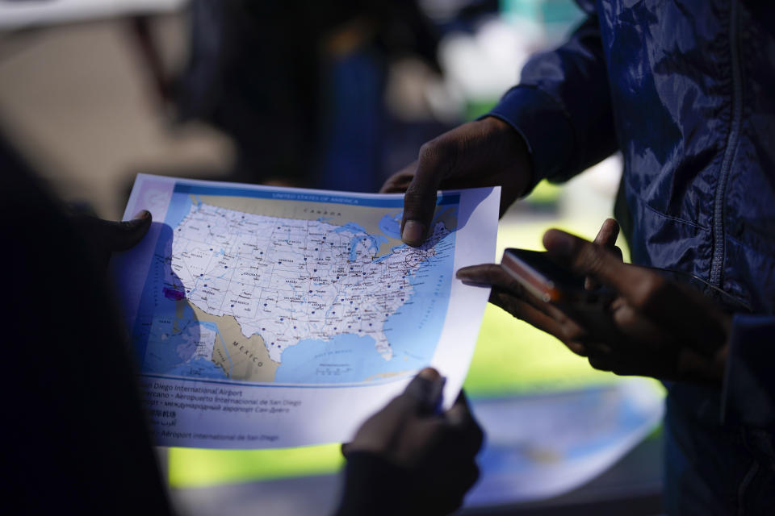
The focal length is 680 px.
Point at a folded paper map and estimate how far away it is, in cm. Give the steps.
Position in the image: (292, 307)
Endpoints: (127, 330), (483, 288)
Apparent size = √((483 - 127)² + (330 - 288)²) = 358 px
Physical size ≈ 27.9 cm
Distance from the camera = focal length · physical size / apparent size = 680 · 27.9 / 358 = 53.0 cm
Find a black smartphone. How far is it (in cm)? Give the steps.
Position in the image: (550, 279)
Endpoints: (503, 257), (605, 304)
Apparent size = √((605 - 503)² + (304 - 257)²) = 112 px
Physical size ≈ 7.7 cm
Distance from the camera = focal length · physical size / apparent size = 680 · 7.7 / 112 = 46.8 cm
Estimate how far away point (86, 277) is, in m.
0.316
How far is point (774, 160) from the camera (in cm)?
44.3
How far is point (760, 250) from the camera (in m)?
0.454
